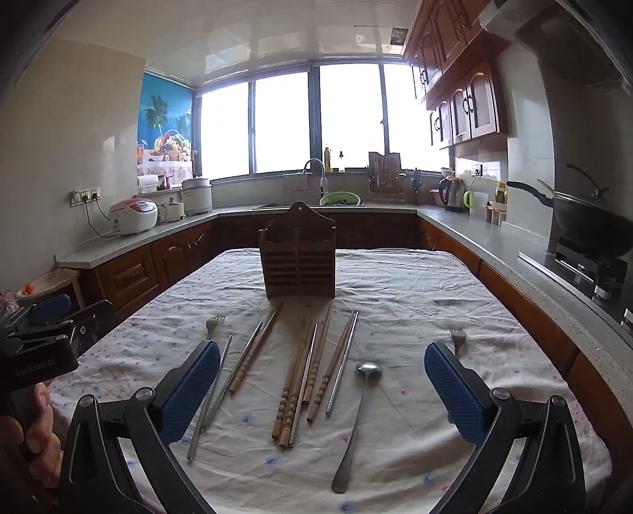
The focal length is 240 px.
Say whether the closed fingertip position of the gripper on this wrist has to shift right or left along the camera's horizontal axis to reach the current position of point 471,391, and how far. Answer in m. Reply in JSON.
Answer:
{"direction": "right", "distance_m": 0.052}

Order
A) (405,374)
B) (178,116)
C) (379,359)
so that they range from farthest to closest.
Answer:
(178,116) > (379,359) > (405,374)

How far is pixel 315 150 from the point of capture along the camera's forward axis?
2.128m

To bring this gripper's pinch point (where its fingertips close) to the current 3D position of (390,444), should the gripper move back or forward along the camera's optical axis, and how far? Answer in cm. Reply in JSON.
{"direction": "forward", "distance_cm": 5.3}

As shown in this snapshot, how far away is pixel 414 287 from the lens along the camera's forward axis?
20.04 inches

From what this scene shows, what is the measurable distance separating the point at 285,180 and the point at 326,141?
560 millimetres

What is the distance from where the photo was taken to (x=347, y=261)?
2.251ft

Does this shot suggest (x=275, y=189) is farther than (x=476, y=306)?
Yes

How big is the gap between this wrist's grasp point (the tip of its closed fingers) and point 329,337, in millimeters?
241

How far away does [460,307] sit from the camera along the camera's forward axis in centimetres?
41.3

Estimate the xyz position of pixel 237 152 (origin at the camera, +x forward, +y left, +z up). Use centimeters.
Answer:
(224.5, 88.9, 125.1)

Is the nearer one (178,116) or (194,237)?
(194,237)

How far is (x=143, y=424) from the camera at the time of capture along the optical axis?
4.6cm

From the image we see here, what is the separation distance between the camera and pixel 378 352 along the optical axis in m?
0.320

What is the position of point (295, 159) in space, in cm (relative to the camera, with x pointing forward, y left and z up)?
(221.0, 25.3, 109.4)

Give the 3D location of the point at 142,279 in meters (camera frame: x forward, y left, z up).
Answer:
(1.006, 0.921, -0.040)

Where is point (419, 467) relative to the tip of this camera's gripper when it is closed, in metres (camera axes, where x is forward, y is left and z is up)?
(0.022, -0.087, -0.139)

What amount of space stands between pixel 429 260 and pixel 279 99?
90.35 inches

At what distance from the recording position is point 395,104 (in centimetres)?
185.7

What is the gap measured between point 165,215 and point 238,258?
1137 mm

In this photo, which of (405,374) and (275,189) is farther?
(275,189)

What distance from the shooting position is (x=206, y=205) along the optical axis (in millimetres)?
1805

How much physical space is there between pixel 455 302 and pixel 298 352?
0.323 meters

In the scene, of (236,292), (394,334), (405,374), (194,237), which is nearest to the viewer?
(405,374)

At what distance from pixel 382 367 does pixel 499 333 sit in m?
0.223

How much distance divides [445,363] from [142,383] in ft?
1.161

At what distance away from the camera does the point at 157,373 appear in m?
0.263
